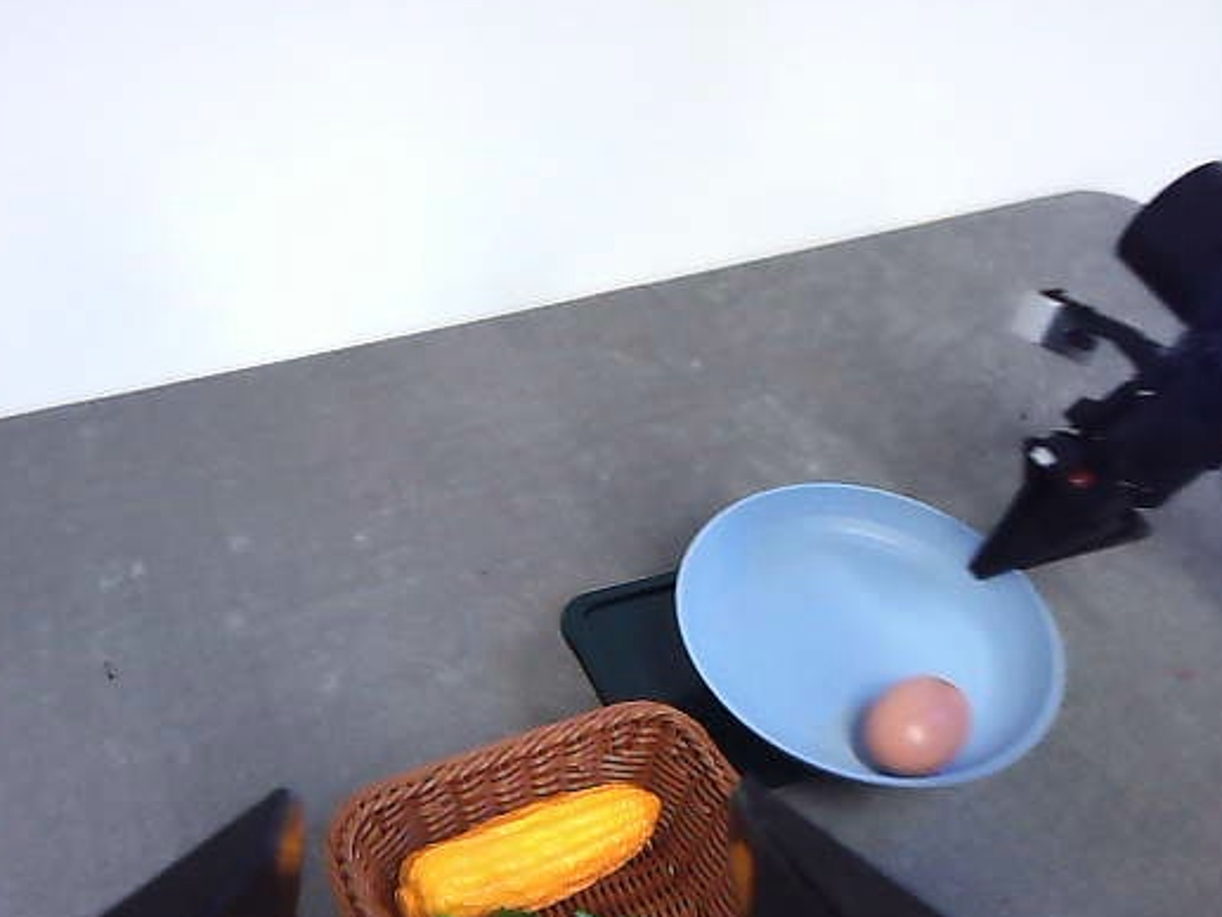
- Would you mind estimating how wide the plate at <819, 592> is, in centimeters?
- 20.9 cm.
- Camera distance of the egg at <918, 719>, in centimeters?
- 56.0 cm.
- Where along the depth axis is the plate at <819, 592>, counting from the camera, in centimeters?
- 66.7 cm.
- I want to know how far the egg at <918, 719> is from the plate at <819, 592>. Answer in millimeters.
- 126 mm.
